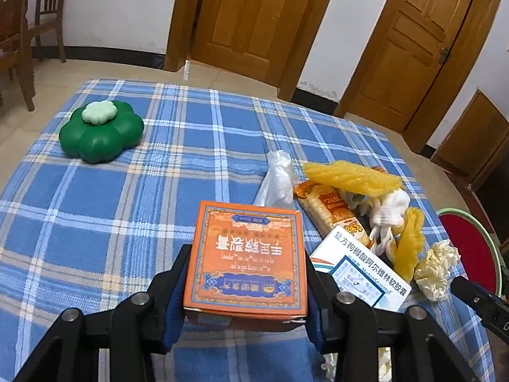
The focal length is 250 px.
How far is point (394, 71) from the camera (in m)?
1.664
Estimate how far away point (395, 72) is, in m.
1.673
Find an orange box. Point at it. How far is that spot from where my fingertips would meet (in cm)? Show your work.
Where the fingertips would meet: at (246, 252), depth ≈ 13.1 cm
Orange box: at (246, 276), depth ≈ 8.5 cm
Forward = object depth - fingertip depth = 8.5 - 13.1 = -4.6 cm
Right of the fingertips ≈ 0.0 cm
Down from the fingertips ≈ -0.3 cm
Total distance = sqrt(forward^2 + right^2 + down^2) = sqrt((-4.6)^2 + 0.0^2 + (-0.3)^2) = 4.6 cm
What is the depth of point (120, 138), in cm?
22.0
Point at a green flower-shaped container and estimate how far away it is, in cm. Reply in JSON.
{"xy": [82, 139], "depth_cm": 20.0}
